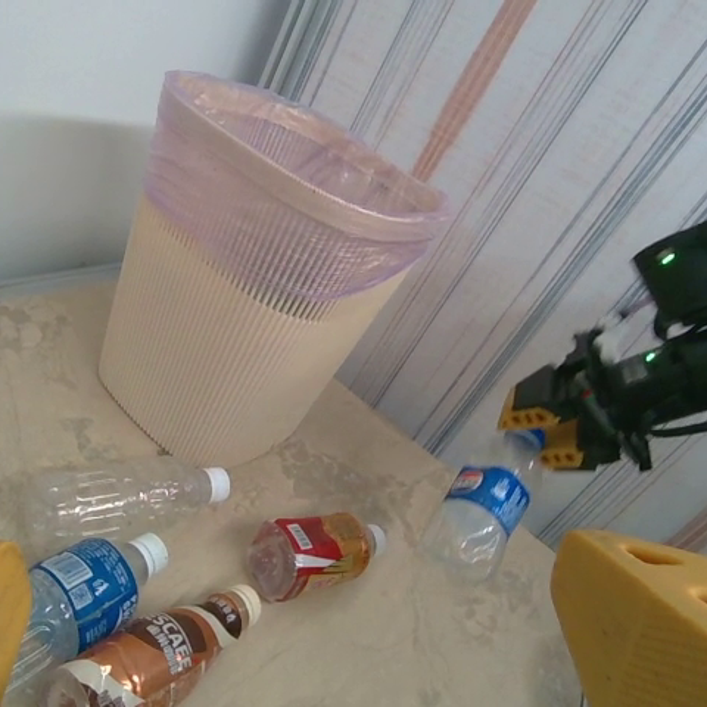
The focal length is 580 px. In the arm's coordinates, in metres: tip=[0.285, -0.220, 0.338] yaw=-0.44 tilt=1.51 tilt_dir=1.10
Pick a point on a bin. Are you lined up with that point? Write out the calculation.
Bin: at (257, 295)
Going straight down, the gripper lands: below the picture
Gap right in the picture ≈ 0.026 m
Gap up in the picture ≈ 0.355 m
Picture right, in the arm's axes = (cos(yaw), sin(yaw)) = (cos(-0.44), sin(-0.44)) = (0.905, -0.426)
Picture up, in the arm's axes = (-sin(yaw), cos(yaw)) = (0.426, 0.905)
Move = gap right * picture right + gap up * picture up = 0.026 * (0.905, -0.426) + 0.355 * (0.426, 0.905) = (0.175, 0.310) m
Goal = tip + move = (0.285, -0.220) + (0.175, 0.310) = (0.460, 0.090) m
Length of the move = sqrt(0.175^2 + 0.310^2) = 0.356 m
Lined up (within 0.02 m)? 0.356 >= 0.02, so no
